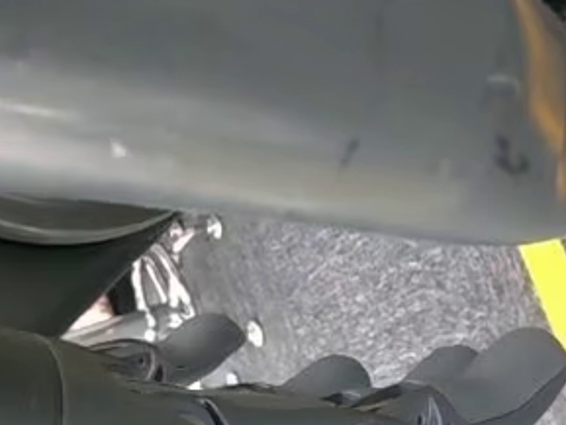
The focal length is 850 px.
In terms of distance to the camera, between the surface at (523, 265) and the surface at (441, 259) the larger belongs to the surface at (441, 259).
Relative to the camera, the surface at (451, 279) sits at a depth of 107 cm.
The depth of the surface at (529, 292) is 94 cm.
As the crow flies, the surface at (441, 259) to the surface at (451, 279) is 3 cm.
